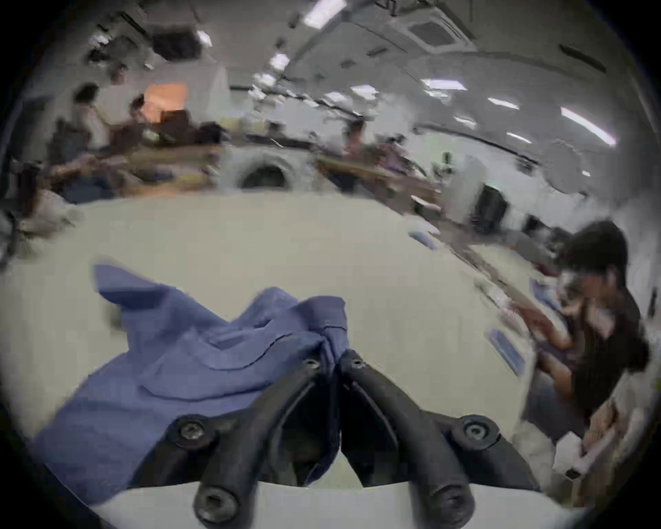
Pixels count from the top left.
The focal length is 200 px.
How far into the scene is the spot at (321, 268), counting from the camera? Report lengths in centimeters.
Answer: 42.1 centimeters or so.
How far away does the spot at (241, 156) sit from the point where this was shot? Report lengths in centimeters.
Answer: It's 97.2 centimeters away.
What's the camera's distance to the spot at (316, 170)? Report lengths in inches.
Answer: 50.3 inches, roughly.
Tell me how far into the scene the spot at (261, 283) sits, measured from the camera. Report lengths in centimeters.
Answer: It's 33.6 centimeters away.
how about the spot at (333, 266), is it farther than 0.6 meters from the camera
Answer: no
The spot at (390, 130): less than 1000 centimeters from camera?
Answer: yes
